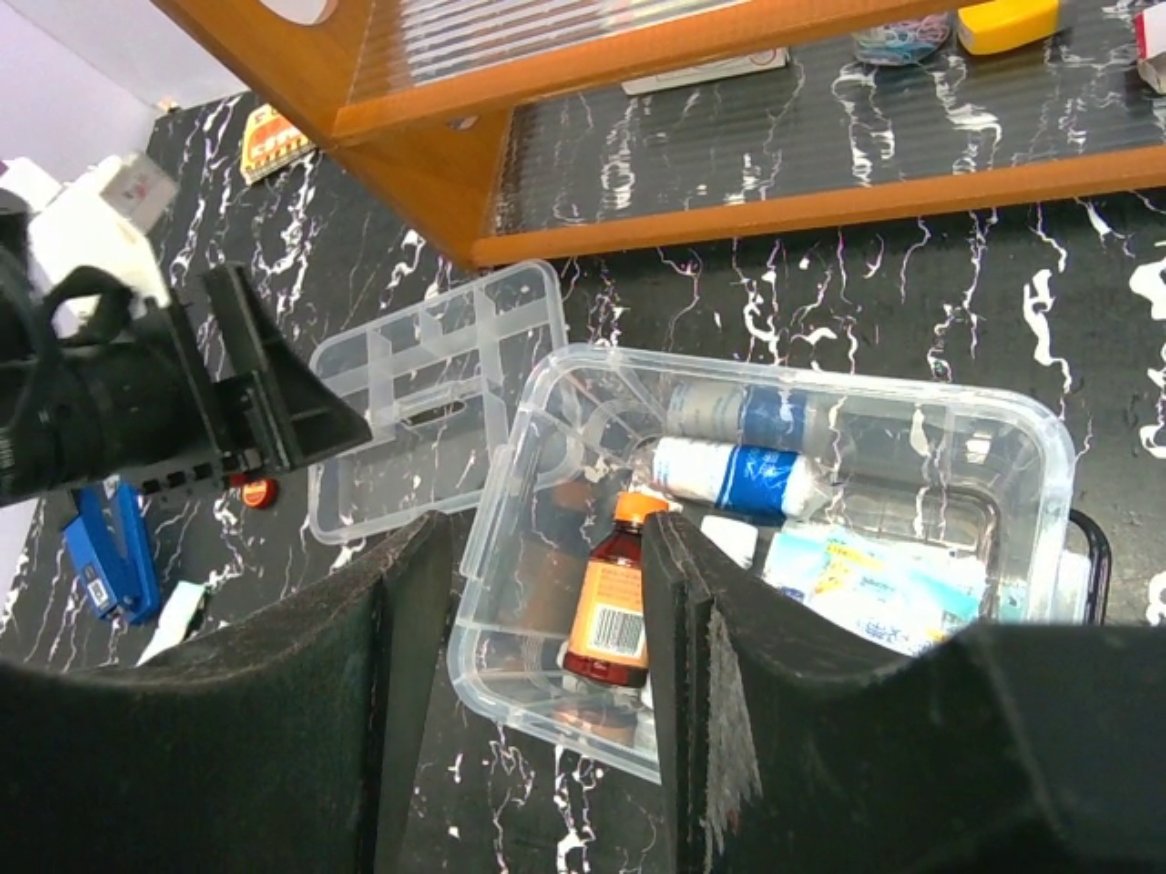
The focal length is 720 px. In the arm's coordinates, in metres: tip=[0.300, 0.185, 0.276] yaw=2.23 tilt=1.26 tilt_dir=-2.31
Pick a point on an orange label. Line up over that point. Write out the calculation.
Orange label: pixel (609, 618)
Where the gripper would land: (781, 625)
Offset right in the image ≈ -0.076 m
Offset up in the image ≈ 0.003 m
Image right, in the arm's axes = (cos(yaw), sin(yaw)) = (cos(2.23), sin(2.23)) = (-0.612, 0.790)
Image up, in the arm's axes = (-sin(yaw), cos(yaw)) = (-0.790, -0.612)
Move = offset right × image right + offset up × image up = -0.076 × (-0.612, 0.790) + 0.003 × (-0.790, -0.612) = (0.044, -0.062) m
Goal = tip + move = (0.300, 0.185) + (0.044, -0.062) = (0.344, 0.123) m
Length of the move = √(0.044² + (-0.062)²) = 0.076 m
Lined up before moving (within 0.02 m)? 0.076 ≥ 0.02, so no
